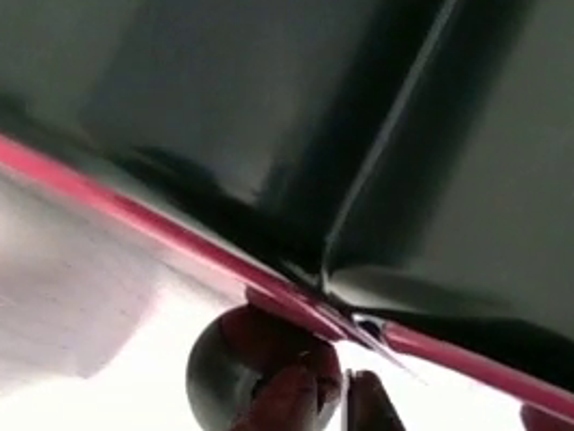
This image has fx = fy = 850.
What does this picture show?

A blurry close-up shows a dark surface bordered by a reddish-pink strip, with a dark rounded object and a bright white area below.

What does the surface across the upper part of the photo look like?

It is a dark, greenish-grey, smooth surface with a thin pale line running across it.

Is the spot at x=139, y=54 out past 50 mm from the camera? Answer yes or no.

yes

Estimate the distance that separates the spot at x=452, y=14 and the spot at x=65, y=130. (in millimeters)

38

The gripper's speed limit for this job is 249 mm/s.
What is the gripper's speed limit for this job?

249 mm/s

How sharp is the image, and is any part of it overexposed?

The image is soft and blurry, with a blown-out bright area near the bottom.

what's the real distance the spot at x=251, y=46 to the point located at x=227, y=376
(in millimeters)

82

